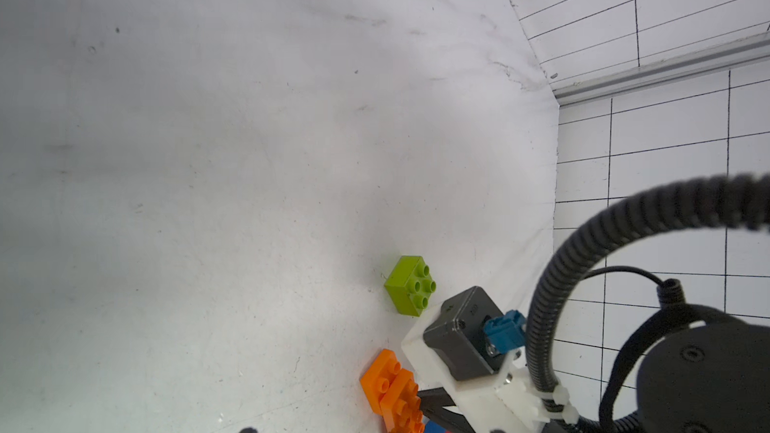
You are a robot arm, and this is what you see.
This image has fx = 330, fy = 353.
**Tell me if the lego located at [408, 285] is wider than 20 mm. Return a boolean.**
True

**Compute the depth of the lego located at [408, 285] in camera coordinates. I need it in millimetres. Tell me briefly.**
Around 243 mm.

